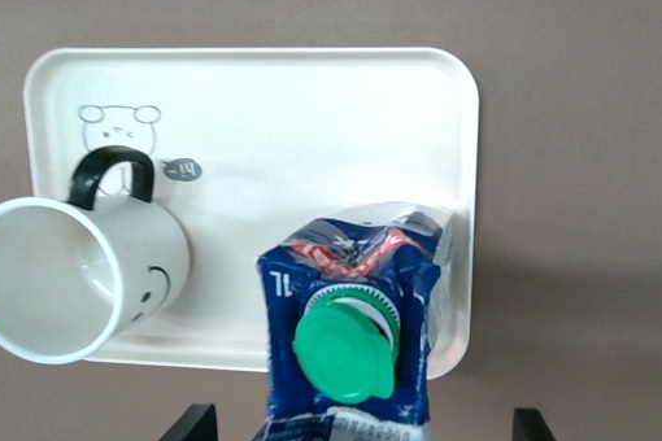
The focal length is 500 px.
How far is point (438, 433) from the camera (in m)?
0.36
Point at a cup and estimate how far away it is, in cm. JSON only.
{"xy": [86, 265], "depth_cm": 34.1}
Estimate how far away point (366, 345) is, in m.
0.16
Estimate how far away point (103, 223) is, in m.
0.27
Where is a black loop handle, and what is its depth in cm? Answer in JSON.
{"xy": [98, 161], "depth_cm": 28.1}
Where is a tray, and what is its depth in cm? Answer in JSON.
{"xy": [265, 139], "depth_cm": 34.0}
